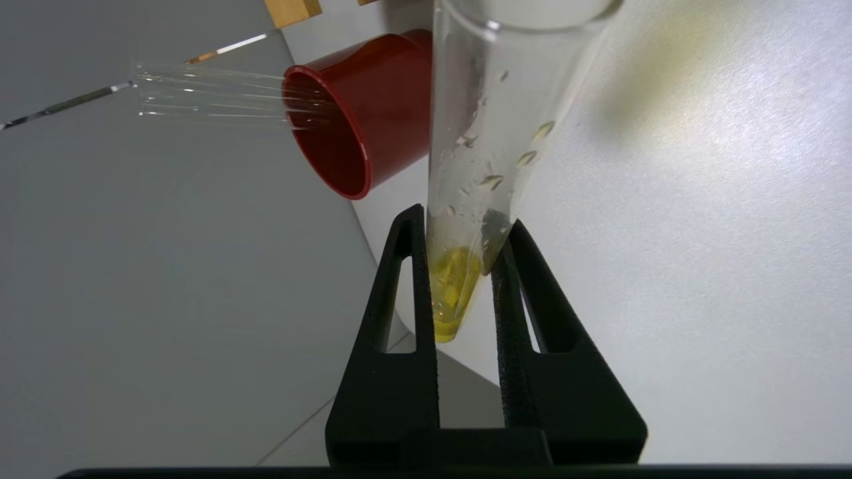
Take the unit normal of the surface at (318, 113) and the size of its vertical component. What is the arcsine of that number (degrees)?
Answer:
21
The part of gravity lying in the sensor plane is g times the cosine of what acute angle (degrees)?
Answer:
28
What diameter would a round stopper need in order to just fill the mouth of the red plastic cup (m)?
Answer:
0.07
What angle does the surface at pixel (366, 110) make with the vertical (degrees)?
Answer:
7
